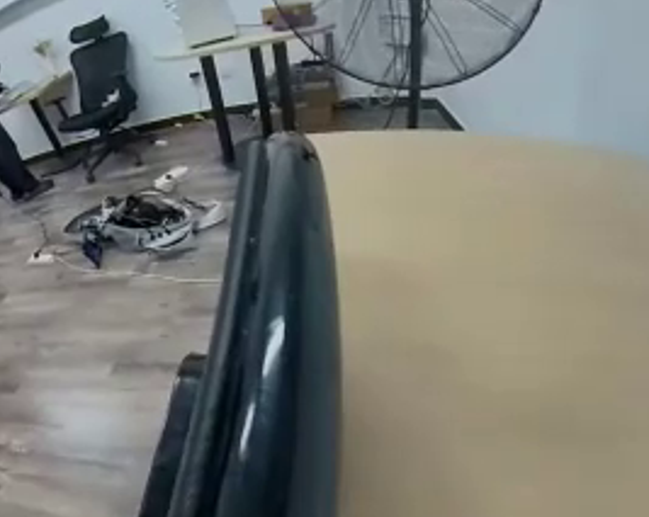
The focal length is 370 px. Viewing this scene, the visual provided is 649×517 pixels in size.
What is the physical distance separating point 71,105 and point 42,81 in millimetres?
344

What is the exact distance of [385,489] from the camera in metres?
0.216

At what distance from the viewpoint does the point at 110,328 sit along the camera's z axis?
1.335 metres

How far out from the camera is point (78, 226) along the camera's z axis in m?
1.856

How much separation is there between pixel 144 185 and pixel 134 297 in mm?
1168

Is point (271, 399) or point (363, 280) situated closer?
point (271, 399)

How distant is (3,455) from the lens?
0.843m

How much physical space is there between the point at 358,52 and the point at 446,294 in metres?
1.105

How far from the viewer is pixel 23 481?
776 millimetres

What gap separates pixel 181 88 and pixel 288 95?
4.587 feet

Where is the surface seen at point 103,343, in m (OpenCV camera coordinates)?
(-0.886, 0.310, 1.275)

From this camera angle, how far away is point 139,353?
1.232m

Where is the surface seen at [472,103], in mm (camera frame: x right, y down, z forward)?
(958, -1002, 2466)

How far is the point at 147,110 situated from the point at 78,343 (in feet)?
8.560

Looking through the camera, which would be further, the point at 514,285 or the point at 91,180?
the point at 91,180

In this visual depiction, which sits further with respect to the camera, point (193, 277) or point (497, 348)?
point (193, 277)

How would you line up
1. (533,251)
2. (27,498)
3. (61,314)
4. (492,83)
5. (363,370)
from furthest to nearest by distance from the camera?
(492,83) > (61,314) > (27,498) > (533,251) > (363,370)

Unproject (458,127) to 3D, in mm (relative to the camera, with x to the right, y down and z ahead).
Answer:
(939, -923, 2717)

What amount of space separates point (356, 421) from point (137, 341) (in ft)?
4.214

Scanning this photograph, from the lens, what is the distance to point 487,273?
38.8cm

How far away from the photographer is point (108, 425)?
3.210 feet

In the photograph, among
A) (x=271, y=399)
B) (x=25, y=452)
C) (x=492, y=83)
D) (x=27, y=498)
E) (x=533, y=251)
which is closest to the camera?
(x=271, y=399)

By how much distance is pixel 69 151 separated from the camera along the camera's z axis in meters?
3.148
